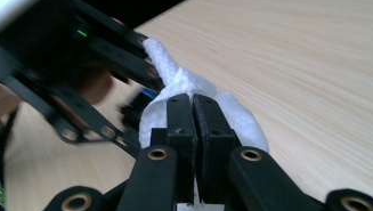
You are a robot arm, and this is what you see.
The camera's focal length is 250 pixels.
camera to the wet wipe @ x=180, y=88 distance pls
Give it in cm. Return JSON. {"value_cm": 11.9}
Identify the one closer to the camera: the spot at x=46, y=68 or the spot at x=36, y=137. Return JSON. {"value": "spot at x=46, y=68"}
Depth-wise, how much farther is the spot at x=359, y=34 than the spot at x=33, y=13? Give it in cm. Return JSON. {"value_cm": 20.2}
Distance, the spot at x=359, y=34 to the wet wipe @ x=180, y=88? Give it in cm. Return JSON. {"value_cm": 31.9}
what is distance of the spot at x=98, y=121 to the camera
Give it in cm. Return JSON. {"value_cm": 14.2}
Which is nearer to the camera, would you say: the spot at x=164, y=71 or the spot at x=97, y=74? Return JSON. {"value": "spot at x=164, y=71"}
Now find how far the spot at x=164, y=71 is from the spot at x=46, y=68. Give it in cm. Return JSON. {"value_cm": 7.4}
